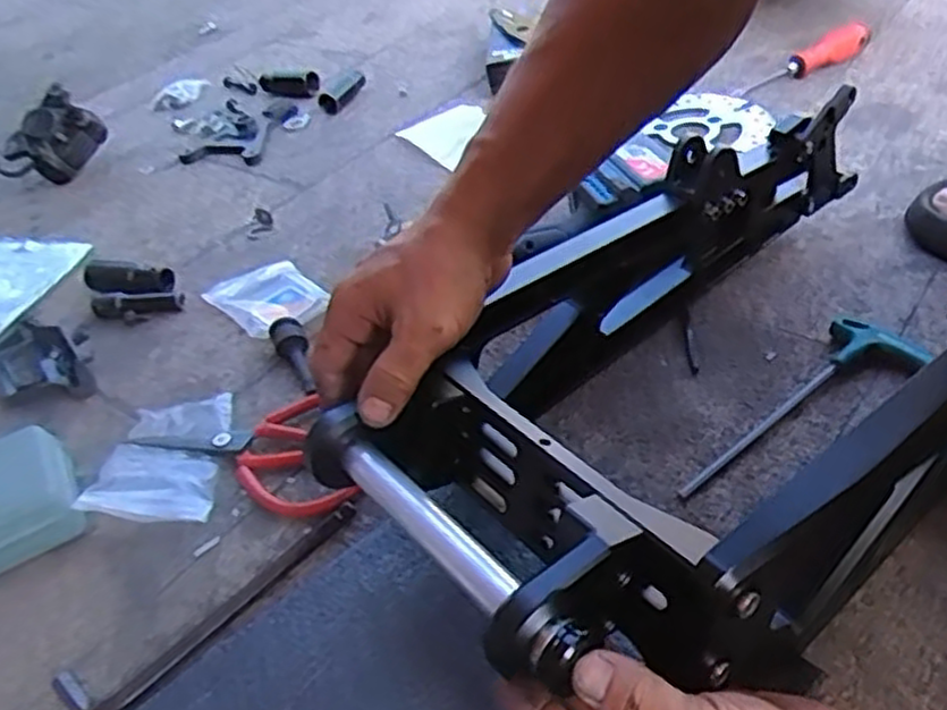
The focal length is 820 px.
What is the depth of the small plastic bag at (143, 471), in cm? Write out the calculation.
Edges: (76, 500), (214, 500)
True size ≈ 9.5 cm
Size in pixels = 214 - 76 = 138 px
Depth = focal length * true size / size in pixels = 820 * 9.5 / 138 = 56.4 cm
